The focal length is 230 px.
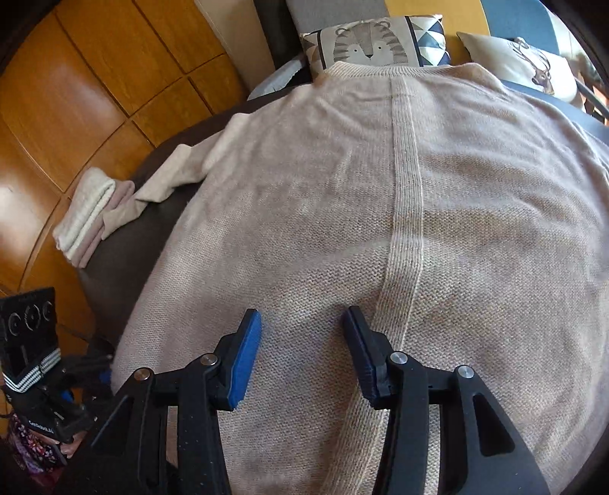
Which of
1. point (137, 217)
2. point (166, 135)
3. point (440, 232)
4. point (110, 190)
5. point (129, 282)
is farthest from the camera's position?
point (166, 135)

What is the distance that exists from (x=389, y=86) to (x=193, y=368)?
344mm

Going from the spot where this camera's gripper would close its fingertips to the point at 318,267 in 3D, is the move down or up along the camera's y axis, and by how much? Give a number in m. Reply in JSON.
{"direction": "up", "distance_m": 0.029}

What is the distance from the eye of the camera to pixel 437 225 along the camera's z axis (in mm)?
121

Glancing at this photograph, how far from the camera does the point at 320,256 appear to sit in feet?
0.466

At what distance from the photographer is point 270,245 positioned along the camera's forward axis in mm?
166

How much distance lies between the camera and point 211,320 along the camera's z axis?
0.492 feet

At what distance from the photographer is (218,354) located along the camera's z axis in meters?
0.086

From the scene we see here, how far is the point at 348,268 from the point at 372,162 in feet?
0.313

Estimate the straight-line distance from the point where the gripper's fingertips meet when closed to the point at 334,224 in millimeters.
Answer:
64

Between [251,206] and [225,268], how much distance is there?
0.203 ft

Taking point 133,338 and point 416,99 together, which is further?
point 416,99

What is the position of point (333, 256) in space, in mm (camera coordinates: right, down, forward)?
(20, 1, 139)

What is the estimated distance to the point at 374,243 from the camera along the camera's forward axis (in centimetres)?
13.2

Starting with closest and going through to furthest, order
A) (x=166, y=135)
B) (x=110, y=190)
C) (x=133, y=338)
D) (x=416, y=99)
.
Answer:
(x=133, y=338) < (x=416, y=99) < (x=110, y=190) < (x=166, y=135)

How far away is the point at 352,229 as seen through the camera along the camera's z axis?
0.143 metres

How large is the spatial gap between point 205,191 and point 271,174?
0.089 metres

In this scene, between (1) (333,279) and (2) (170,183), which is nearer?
(1) (333,279)

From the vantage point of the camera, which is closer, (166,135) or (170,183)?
(170,183)

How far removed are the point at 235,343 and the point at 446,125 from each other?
9.58 inches

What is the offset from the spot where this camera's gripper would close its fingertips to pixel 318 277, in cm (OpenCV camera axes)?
(0.9, -2.4, 0.6)

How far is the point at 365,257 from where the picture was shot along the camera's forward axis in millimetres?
129

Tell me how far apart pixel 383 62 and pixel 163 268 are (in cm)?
79.6

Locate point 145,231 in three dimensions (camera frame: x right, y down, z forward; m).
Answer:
(-0.240, -0.036, 0.305)

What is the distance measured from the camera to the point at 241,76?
42.90 inches

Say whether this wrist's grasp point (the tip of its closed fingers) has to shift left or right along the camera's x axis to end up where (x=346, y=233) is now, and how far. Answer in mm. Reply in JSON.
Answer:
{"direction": "right", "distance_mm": 28}

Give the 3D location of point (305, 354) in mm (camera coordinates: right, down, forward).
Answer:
(3, 52, 114)
